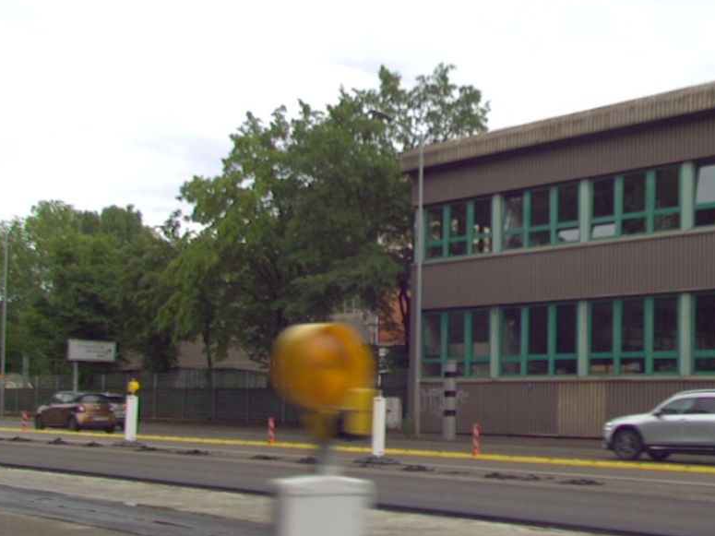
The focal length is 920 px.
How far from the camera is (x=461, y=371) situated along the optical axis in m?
32.8

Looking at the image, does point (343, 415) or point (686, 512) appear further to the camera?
point (343, 415)

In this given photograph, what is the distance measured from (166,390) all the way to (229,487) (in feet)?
117

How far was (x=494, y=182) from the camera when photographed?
32.8m

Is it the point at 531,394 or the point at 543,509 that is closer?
the point at 543,509

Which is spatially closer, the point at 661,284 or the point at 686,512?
the point at 686,512

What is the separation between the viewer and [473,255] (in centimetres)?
3303

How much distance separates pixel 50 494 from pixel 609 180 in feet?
85.8

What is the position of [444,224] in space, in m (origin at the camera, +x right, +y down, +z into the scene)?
(3.43, -1.61, 36.16)

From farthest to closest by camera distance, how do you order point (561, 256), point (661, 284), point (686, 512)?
point (561, 256), point (661, 284), point (686, 512)

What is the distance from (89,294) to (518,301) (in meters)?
26.6

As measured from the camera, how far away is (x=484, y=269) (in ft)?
107

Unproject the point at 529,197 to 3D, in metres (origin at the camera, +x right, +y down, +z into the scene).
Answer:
(5.95, -2.33, 31.83)

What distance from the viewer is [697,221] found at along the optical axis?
27147 mm

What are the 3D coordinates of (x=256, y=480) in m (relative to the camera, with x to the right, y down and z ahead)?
(-1.37, 2.83, 12.56)

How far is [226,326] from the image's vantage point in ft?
130

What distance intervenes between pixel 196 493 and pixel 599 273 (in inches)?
819

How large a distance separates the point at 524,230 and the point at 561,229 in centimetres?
256

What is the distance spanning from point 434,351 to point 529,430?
5.82m

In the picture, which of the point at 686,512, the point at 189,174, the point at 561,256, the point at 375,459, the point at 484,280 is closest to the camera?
the point at 686,512

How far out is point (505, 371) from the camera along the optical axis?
103 feet

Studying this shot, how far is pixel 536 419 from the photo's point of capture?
30363mm

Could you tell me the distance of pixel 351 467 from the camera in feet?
43.0
